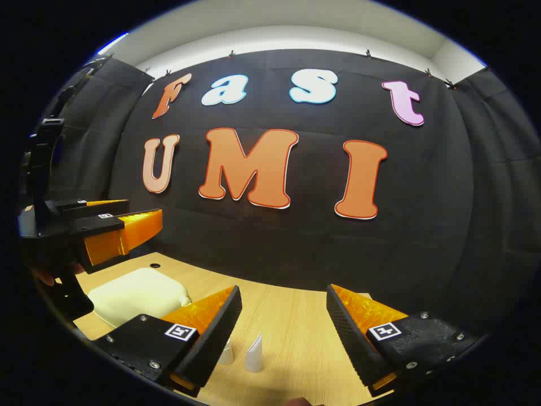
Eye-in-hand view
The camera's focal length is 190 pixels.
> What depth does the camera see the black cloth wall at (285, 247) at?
About 65.8 centimetres
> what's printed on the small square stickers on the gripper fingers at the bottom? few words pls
Black and white fiducial-style marker patterns
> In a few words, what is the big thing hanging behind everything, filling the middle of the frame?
A black curtain or cloth backdrop
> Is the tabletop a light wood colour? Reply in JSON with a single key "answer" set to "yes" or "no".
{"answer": "yes"}
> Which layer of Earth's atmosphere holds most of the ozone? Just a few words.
The stratosphere
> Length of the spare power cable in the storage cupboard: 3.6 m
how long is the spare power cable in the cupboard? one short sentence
The spare power cable is 3.6 m long.
